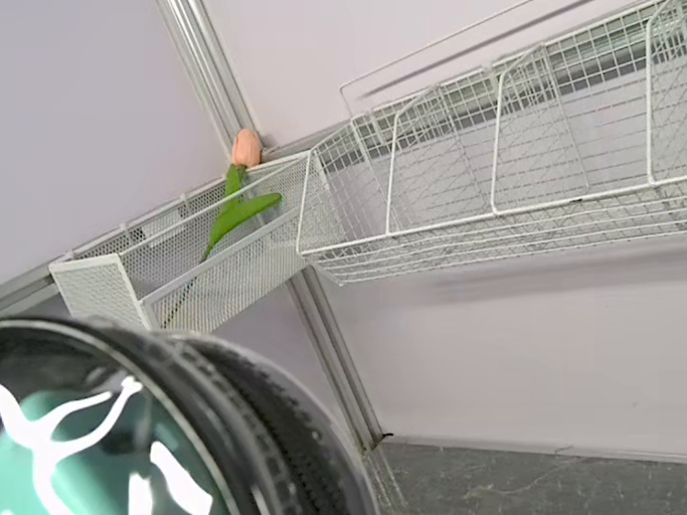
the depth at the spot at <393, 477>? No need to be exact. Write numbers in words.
eighty-three centimetres
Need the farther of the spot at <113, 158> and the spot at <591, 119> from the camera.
the spot at <113, 158>
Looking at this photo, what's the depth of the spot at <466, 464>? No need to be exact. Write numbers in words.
seventy-nine centimetres
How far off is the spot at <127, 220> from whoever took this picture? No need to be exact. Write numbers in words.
seventy-seven centimetres
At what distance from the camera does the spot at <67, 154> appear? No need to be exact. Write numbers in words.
seventy-four centimetres
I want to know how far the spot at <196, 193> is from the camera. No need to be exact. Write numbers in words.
eighty-one centimetres
